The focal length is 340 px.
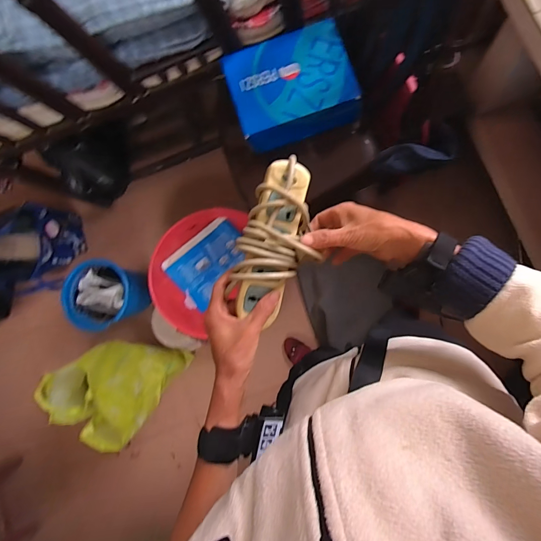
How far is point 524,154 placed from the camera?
0.829 m

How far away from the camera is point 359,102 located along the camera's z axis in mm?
831

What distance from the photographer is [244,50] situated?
870 mm

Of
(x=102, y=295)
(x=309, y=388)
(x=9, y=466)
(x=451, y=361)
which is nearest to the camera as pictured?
(x=451, y=361)

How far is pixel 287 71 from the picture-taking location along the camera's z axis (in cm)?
84.2

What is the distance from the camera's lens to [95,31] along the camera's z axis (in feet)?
2.497

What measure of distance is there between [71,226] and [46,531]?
1080mm

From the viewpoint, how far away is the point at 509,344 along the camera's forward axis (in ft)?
1.054

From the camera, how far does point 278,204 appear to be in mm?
412

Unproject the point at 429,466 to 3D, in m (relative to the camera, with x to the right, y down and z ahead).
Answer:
(0.102, 0.122, 0.216)

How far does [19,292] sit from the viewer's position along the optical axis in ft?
4.599

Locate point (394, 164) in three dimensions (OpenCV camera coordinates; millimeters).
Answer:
(318, -272, 820)

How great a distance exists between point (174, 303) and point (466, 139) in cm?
116.9

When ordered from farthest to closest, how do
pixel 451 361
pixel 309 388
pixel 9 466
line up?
pixel 9 466
pixel 309 388
pixel 451 361

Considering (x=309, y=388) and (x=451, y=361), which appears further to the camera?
(x=309, y=388)

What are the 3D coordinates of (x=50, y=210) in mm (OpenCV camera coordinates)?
(-752, -220, 1295)

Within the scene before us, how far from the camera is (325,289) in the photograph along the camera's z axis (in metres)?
1.207

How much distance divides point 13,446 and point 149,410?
1.936 feet

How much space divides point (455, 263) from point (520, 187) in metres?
0.792

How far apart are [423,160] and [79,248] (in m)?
1.293

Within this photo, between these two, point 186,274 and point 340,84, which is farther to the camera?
point 186,274

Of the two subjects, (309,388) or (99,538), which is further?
(99,538)

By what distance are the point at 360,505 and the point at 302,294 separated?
110.3cm
